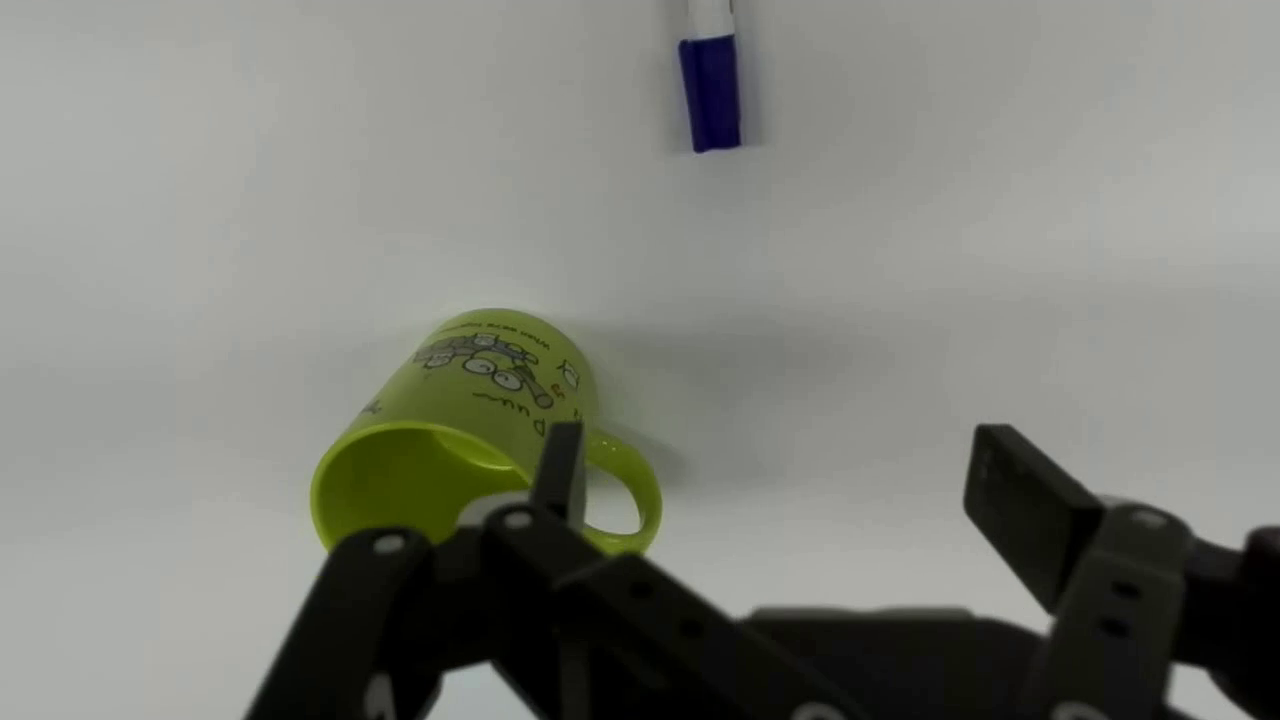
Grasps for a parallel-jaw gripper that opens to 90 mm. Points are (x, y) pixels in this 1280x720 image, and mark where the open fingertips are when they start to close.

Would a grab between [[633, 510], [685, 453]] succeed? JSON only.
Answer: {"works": true}

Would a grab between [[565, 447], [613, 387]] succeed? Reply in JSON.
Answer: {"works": false, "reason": "slips"}

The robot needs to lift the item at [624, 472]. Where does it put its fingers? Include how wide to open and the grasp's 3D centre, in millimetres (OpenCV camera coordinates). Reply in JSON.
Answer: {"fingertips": [[607, 490], [657, 437]], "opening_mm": 37, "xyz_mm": [-5, 45, 324]}

